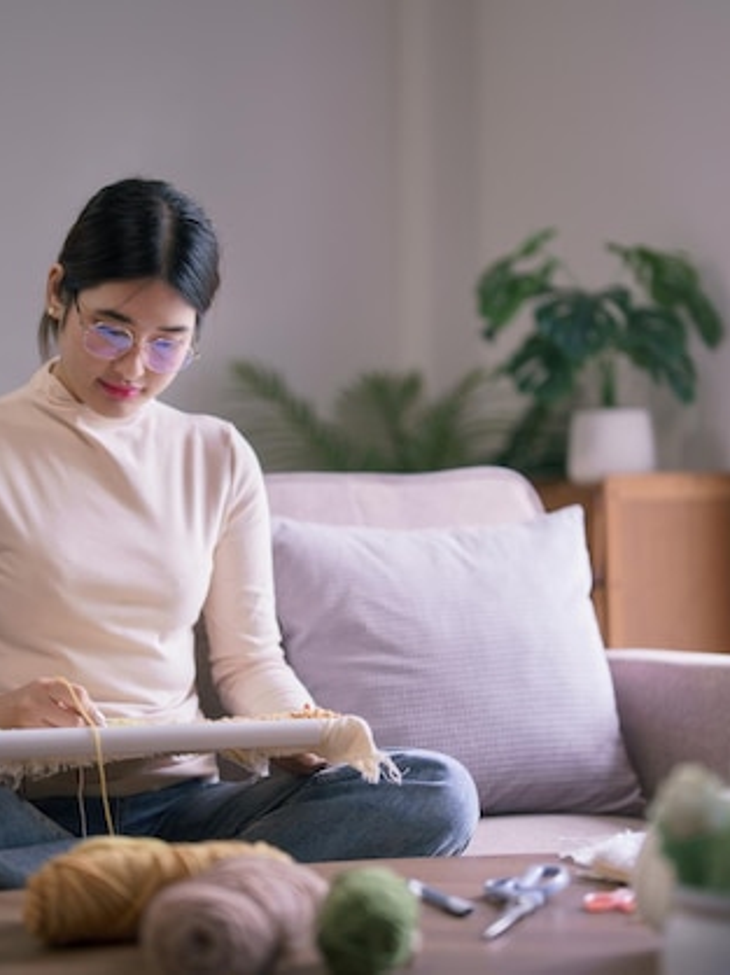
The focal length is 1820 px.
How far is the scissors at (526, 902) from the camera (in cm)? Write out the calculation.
Edges: (482, 933), (570, 872)
Physical size parallel to the image plane: about 8.2 cm
Apparent size = sqrt((570 - 482)^2 + (933 - 872)^2) = 107 px
Depth = focal length * physical size / apparent size = 1820 * 8.2 / 107 = 139.5 cm
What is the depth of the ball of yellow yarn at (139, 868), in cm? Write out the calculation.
Edges: (29, 880), (291, 861)
Physical size parallel to the image plane: about 17.8 cm
Apparent size = sqrt((291 - 29)^2 + (880 - 861)^2) = 263 px
Depth = focal length * physical size / apparent size = 1820 * 17.8 / 263 = 123.2 cm
